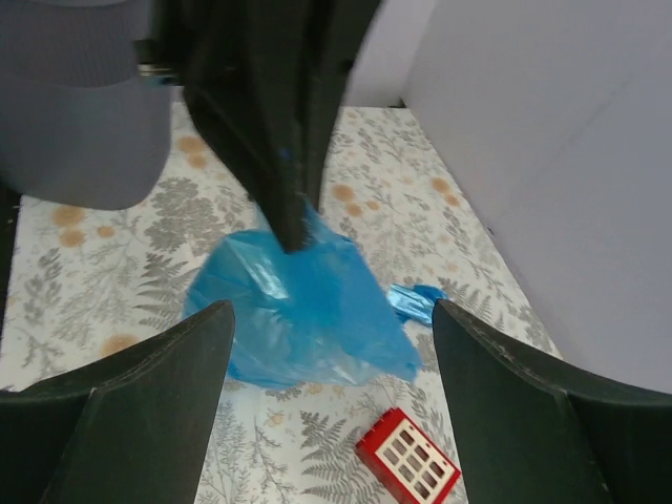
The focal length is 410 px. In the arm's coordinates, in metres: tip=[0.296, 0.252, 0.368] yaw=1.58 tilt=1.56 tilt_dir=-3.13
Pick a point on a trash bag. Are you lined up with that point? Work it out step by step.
Trash bag: at (316, 320)
Where the gripper would land, going straight down: (250, 490)
Error right in the picture ~ 0.003 m
Error up in the picture ~ 0.023 m
Picture right, in the arm's axes = (cos(yaw), sin(yaw)) = (cos(1.58), sin(1.58)) = (-0.009, 1.000)
Picture up, in the arm's axes = (-sin(yaw), cos(yaw)) = (-1.000, -0.009)
Move = error right * picture right + error up * picture up = 0.003 * (-0.009, 1.000) + 0.023 * (-1.000, -0.009) = (-0.023, 0.003) m
Goal = tip + move = (0.296, 0.252) + (-0.023, 0.003) = (0.273, 0.255) m
Distance to move = sqrt((-0.023)**2 + 0.003**2) = 0.023 m
Lined up (within 0.02 m)? 0.023 >= 0.02, so no
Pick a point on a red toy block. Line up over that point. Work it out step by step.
Red toy block: at (397, 452)
Where the gripper would land, going straight down: (250, 490)
Error right in the picture ~ 0.148 m
Error up in the picture ~ 0.039 m
Picture right, in the arm's axes = (cos(yaw), sin(yaw)) = (cos(1.58), sin(1.58)) = (-0.009, 1.000)
Picture up, in the arm's axes = (-sin(yaw), cos(yaw)) = (-1.000, -0.009)
Move = error right * picture right + error up * picture up = 0.148 * (-0.009, 1.000) + 0.039 * (-1.000, -0.009) = (-0.040, 0.148) m
Goal = tip + move = (0.296, 0.252) + (-0.040, 0.148) = (0.256, 0.400) m
Distance to move = sqrt((-0.040)**2 + 0.148**2) = 0.153 m
Lined up to begin with (within 0.02 m)? 0.153 >= 0.02, so no
